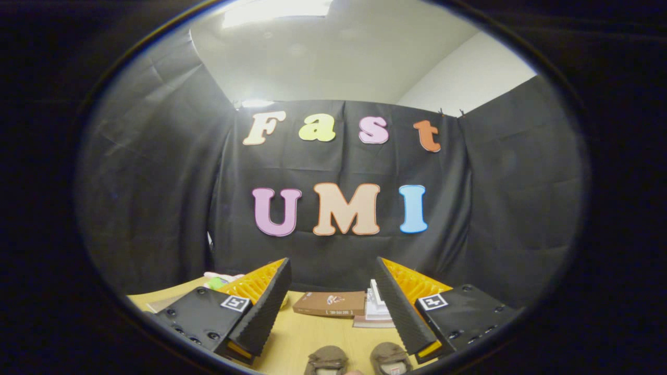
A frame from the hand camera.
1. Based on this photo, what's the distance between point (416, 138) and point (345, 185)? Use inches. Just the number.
24.2
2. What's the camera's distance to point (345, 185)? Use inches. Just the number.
37.5
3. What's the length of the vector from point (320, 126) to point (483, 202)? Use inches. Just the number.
47.7
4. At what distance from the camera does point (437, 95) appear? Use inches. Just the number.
48.6
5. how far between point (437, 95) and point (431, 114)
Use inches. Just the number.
21.3
